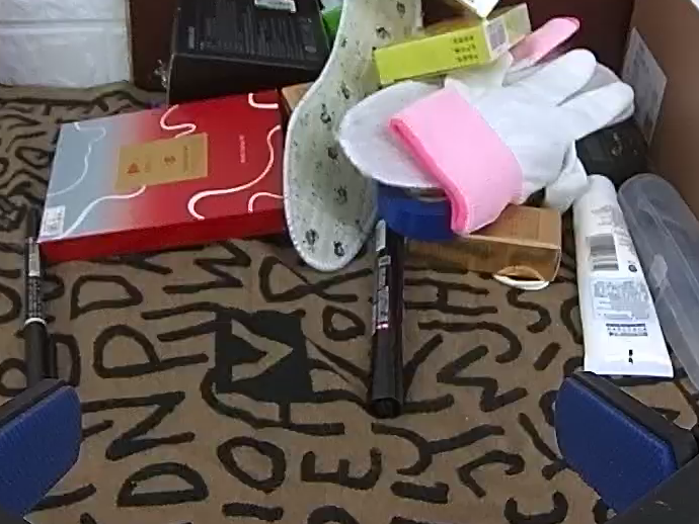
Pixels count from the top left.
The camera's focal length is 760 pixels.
Question: Which border of the image, left or right, is nearer to the red box at pixel (175, 176)?
A) left
B) right
Answer: A) left

Question: Reading the scene right to left like a line of text, which comes first, the pink cuff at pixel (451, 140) or the white tube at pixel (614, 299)?
A) the white tube
B) the pink cuff
Answer: A) the white tube

Question: If the white tube tows the pink cuff behind it, which way is the pair heading in the image, right or left?
A) left
B) right
Answer: B) right

Question: Centered and lined up on top of the pink cuff, would the red box at pixel (175, 176) extend past both ends of it?
A) yes
B) no
Answer: A) yes

Question: Would recording the width of the pink cuff in place of the width of the red box at pixel (175, 176) underestimate or overestimate the true width of the red box at pixel (175, 176)?
A) overestimate
B) underestimate
Answer: B) underestimate

